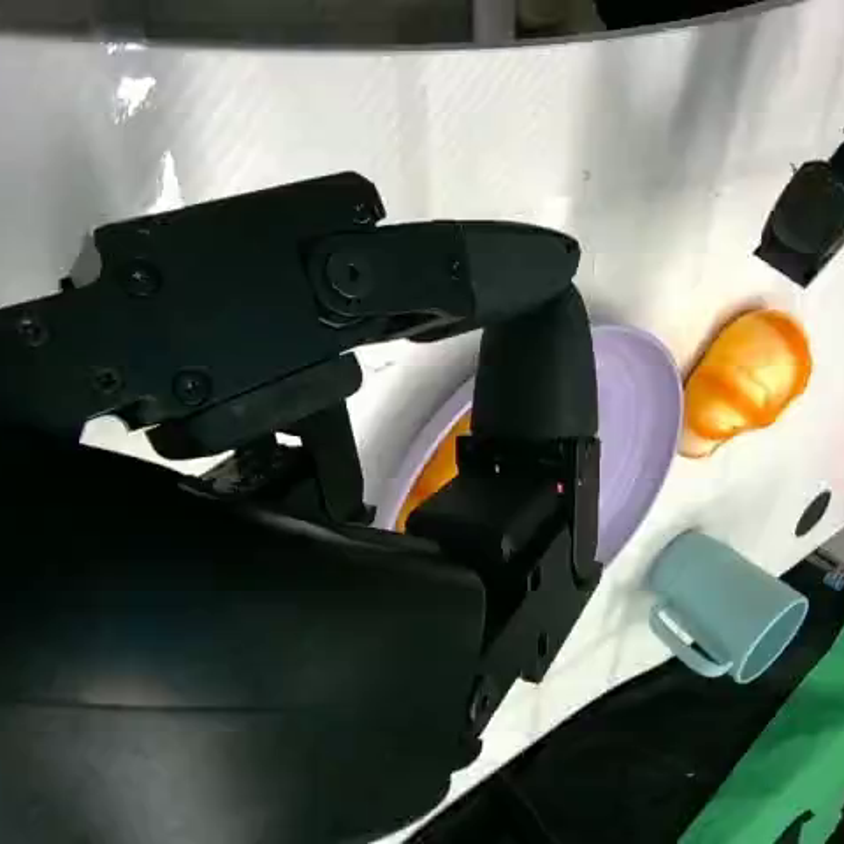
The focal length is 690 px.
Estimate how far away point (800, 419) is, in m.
0.560
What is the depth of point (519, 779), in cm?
83.9
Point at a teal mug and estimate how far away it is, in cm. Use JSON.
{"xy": [718, 602], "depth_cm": 48.5}
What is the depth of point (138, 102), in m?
0.182
